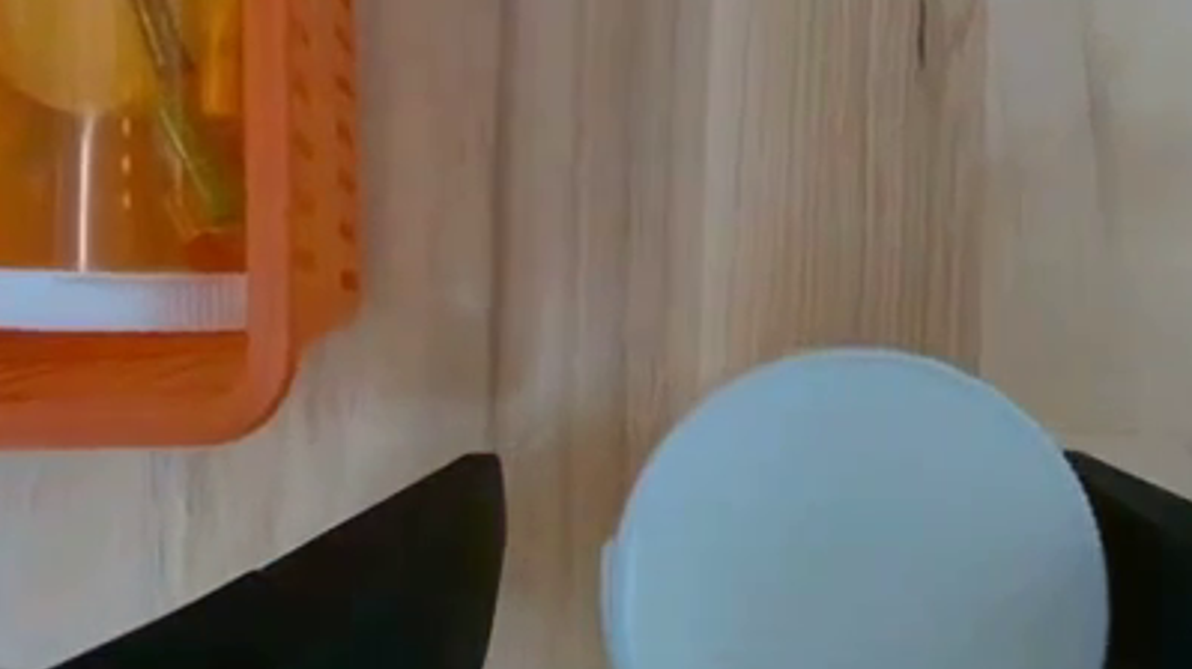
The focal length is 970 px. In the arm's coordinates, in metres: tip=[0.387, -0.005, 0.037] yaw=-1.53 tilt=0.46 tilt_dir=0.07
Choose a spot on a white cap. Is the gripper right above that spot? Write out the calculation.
White cap: at (858, 595)
Going straight down, the gripper lands at: (781, 496)
Gap right in the picture ≈ 0.005 m
Gap up in the picture ≈ -0.007 m
Picture right, in the arm's axes = (cos(yaw), sin(yaw)) = (cos(-1.53), sin(-1.53)) = (0.041, -0.999)
Picture up, in the arm's axes = (-sin(yaw), cos(yaw)) = (0.999, 0.041)
Move = gap right · picture right + gap up · picture up = 0.005 · (0.041, -0.999) + (-0.007) · (0.999, 0.041) = (-0.007, -0.005) m
Target = tip + move = (0.387, -0.005) + (-0.007, -0.005) = (0.380, -0.010) m
Distance to move = √((-0.007)² + (-0.005)²) = 0.009 m
Lined up (within 0.02 m)? 0.009 < 0.02, so yes
